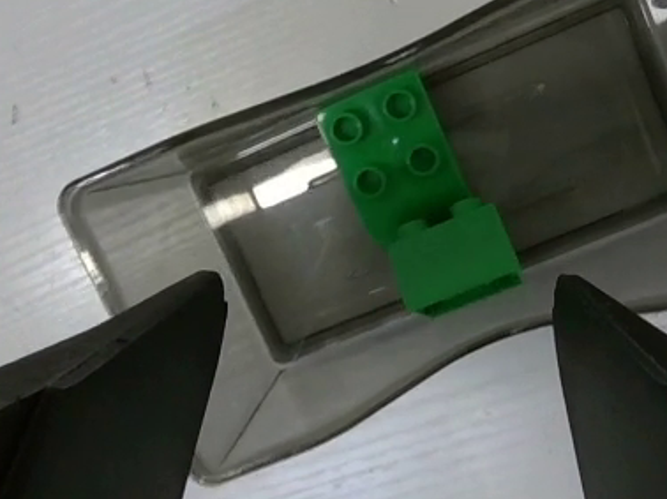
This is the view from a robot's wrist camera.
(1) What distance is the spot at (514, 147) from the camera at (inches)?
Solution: Around 8.1 inches.
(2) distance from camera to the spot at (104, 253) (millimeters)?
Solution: Close to 173 millimeters.
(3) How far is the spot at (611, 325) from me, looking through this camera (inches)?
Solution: Its depth is about 4.2 inches.
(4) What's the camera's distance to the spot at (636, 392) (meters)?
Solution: Close to 0.092 meters.
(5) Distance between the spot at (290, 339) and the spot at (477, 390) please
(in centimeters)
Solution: Roughly 6.3 centimeters.
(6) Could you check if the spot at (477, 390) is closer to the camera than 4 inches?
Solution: no
